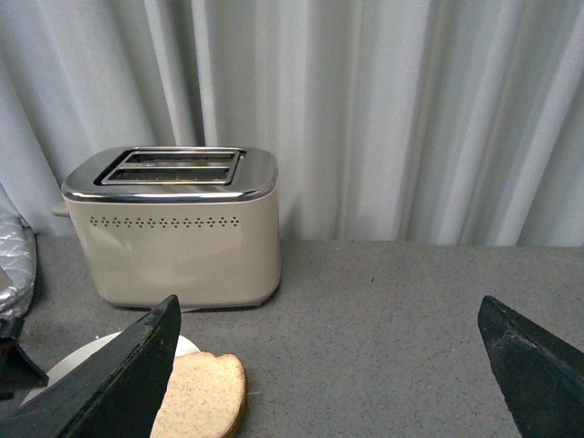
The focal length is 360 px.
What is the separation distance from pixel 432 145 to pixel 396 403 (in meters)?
0.402

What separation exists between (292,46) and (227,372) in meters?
0.429

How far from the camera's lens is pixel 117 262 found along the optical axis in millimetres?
437

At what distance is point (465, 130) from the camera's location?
54.2 centimetres

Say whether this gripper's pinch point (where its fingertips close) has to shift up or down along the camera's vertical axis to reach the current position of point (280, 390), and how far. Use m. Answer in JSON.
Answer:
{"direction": "down", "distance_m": 0.157}

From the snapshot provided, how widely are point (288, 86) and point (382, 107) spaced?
14.4 centimetres

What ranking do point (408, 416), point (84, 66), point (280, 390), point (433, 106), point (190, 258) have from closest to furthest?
point (408, 416)
point (280, 390)
point (190, 258)
point (84, 66)
point (433, 106)

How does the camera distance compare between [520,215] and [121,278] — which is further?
[520,215]

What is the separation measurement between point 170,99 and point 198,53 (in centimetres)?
7.9

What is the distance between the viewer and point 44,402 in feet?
0.204

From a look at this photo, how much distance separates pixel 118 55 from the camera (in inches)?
19.60

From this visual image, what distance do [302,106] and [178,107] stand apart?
185 millimetres

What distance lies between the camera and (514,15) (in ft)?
1.496

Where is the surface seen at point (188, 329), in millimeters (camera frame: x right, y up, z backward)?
(-133, -135, -461)

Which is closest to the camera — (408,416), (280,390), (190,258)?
(408,416)

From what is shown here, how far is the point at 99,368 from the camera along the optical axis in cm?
7.0

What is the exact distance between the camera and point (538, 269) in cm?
57.1

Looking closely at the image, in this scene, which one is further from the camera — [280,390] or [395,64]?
[395,64]

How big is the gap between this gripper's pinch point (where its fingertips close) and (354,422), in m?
0.316

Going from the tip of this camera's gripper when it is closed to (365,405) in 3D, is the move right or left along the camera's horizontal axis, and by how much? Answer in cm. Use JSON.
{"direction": "right", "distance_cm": 6.7}

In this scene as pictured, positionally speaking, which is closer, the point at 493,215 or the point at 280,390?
the point at 280,390

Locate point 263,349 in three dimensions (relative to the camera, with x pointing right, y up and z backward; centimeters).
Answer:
(-3.5, -15.1, -43.6)

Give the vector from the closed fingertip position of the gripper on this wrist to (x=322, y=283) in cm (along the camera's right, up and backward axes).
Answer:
(3.6, -6.6, -44.1)

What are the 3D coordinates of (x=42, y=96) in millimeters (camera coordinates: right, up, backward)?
(-390, 199, -561)

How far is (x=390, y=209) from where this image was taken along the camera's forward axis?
2.015ft

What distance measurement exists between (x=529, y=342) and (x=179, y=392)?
350mm

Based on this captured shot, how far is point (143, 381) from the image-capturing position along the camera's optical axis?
0.079 m
